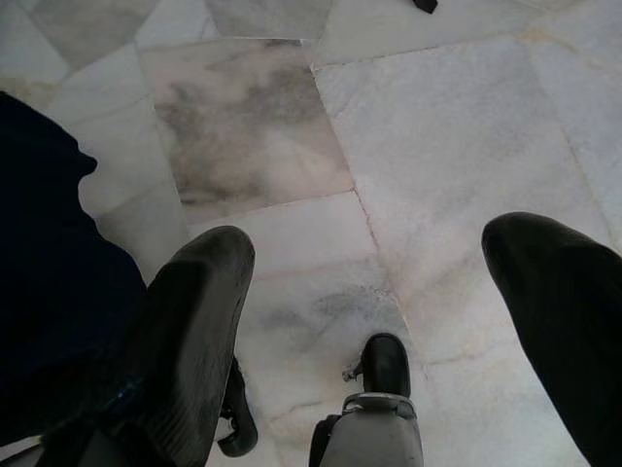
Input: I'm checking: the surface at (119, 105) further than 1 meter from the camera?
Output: No.
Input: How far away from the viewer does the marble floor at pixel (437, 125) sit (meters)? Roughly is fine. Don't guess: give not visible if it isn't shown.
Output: Roughly 0.62 meters.
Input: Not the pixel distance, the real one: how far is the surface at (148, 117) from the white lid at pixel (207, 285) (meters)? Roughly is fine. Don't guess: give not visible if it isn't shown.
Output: not visible
